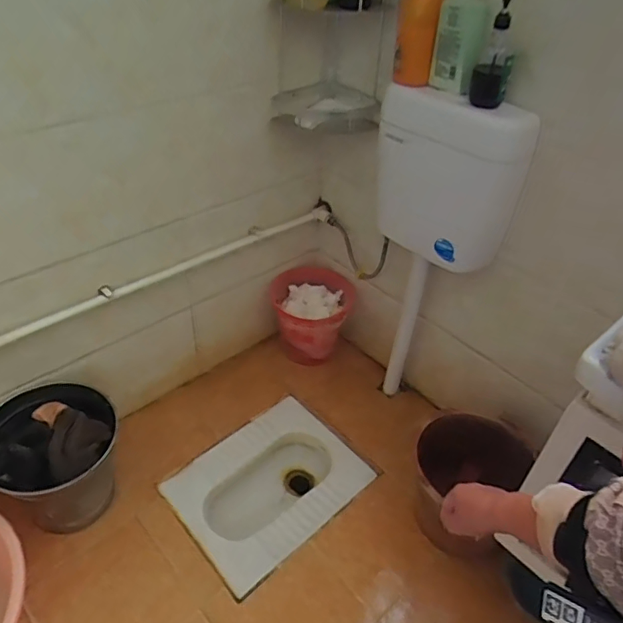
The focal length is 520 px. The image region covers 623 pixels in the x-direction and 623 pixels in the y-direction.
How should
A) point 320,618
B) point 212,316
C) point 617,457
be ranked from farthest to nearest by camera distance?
1. point 212,316
2. point 320,618
3. point 617,457

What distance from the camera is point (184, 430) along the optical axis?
156.0 centimetres

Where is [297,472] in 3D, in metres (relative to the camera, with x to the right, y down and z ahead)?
(-0.042, 0.500, 1.617)

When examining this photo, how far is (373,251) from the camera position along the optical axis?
1556 mm

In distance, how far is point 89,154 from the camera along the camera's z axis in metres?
1.093

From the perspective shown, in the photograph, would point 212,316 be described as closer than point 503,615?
No

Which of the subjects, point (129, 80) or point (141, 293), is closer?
point (129, 80)

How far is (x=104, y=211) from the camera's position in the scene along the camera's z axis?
3.924 feet

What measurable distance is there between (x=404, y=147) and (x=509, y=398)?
0.745 m

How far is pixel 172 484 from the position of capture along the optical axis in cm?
141.2

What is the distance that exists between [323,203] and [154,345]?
67.2cm

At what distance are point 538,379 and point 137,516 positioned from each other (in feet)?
3.637

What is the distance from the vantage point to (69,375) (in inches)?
53.18

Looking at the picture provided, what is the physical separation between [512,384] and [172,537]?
3.238 feet

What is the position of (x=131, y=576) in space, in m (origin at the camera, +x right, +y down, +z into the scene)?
(-0.436, 0.640, 1.260)

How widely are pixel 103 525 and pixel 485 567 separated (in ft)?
3.142

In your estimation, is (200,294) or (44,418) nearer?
(44,418)

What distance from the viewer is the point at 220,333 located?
1655mm

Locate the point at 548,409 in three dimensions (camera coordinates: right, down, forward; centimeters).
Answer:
(63.9, 26.4, 140.3)

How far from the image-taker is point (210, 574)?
4.121 ft

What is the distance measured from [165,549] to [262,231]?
35.15 inches

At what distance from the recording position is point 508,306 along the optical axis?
4.331ft

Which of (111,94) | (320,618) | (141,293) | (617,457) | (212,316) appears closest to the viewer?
(617,457)
